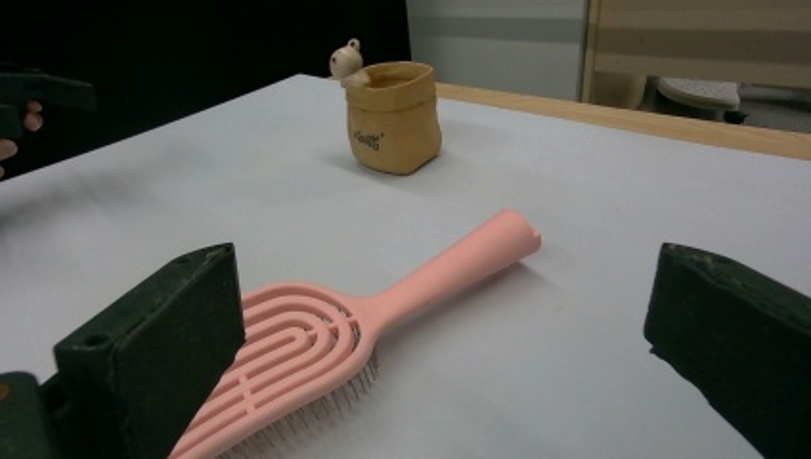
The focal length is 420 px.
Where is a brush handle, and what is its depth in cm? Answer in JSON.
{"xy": [505, 240], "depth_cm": 22.0}
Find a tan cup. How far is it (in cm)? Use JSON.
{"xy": [393, 121], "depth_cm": 33.1}
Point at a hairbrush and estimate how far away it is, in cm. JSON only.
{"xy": [314, 327], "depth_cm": 18.7}
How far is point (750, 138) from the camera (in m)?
0.358
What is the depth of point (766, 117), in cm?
155.1
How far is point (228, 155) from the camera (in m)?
0.459
